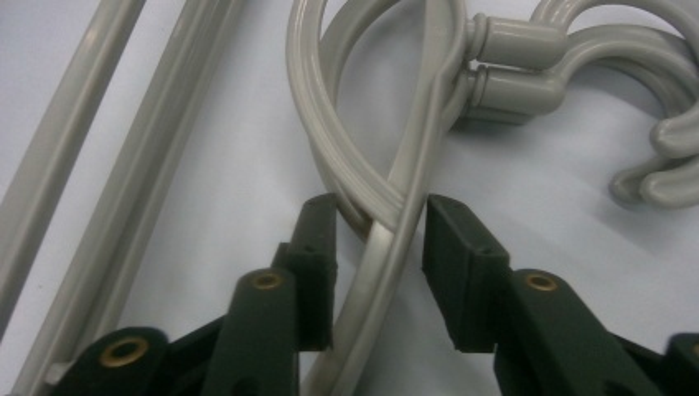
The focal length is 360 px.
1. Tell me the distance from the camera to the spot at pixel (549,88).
11 centimetres
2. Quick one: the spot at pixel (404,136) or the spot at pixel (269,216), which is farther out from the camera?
The spot at pixel (269,216)
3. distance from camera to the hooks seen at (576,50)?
12 centimetres
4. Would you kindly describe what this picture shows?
A robot gripper's dark fingers are positioned around part of some grey plastic clothes hangers lying on a pale surface.
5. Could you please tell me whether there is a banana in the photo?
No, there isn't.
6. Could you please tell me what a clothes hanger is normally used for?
It is normally used for hanging up clothes, such as on a rail.
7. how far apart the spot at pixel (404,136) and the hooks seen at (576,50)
7 centimetres
